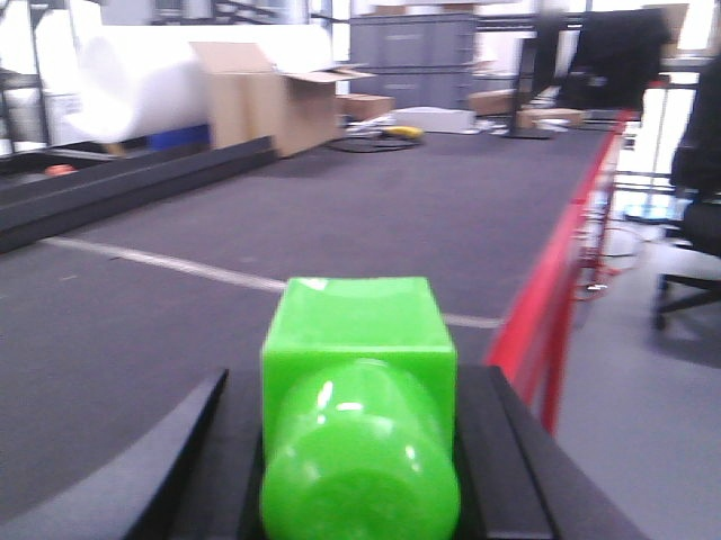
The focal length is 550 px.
* **greater camera distance (the conveyor seen at (339,215), the spot at (168,399)):** the conveyor seen at (339,215)
* **depth excess of the spot at (377,44) over the spot at (576,199):** 137.1cm
* **the spot at (637,342) depth:** 212.8cm
* **farther object (the spot at (426,266) | the spot at (241,457)):** the spot at (426,266)
* **the spot at (408,494) range from camera:** 8.1cm
